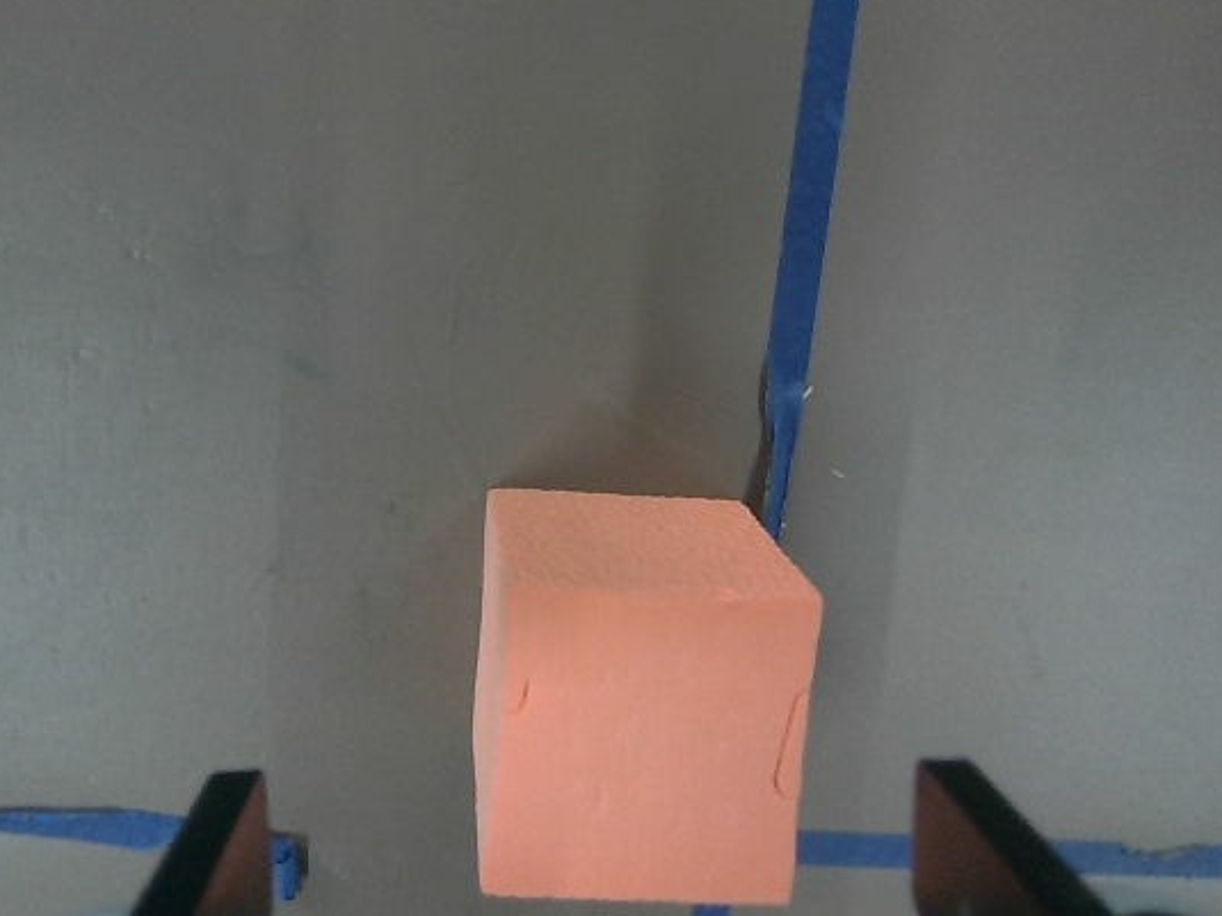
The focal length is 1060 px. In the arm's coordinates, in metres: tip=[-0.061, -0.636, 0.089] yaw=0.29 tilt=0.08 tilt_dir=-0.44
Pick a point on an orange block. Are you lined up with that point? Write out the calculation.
Orange block: pixel (649, 627)
Spot straight below the gripper: (561, 700)
Offset right in the picture ~ 0.017 m
Offset up in the picture ~ 0.014 m
Picture right, in the arm's axes = (cos(yaw), sin(yaw)) = (cos(0.29), sin(0.29)) = (0.958, 0.286)
Picture up, in the arm's axes = (-sin(yaw), cos(yaw)) = (-0.286, 0.958)
Move = offset right * picture right + offset up * picture up = 0.017 * (0.958, 0.286) + 0.014 * (-0.286, 0.958) = (0.012, 0.018) m
Goal = tip + move = (-0.061, -0.636) + (0.012, 0.018) = (-0.049, -0.618) m
Distance to move = sqrt(0.012**2 + 0.018**2) = 0.022 m
Lined up (within 0.02 m)? 0.022 >= 0.02, so no
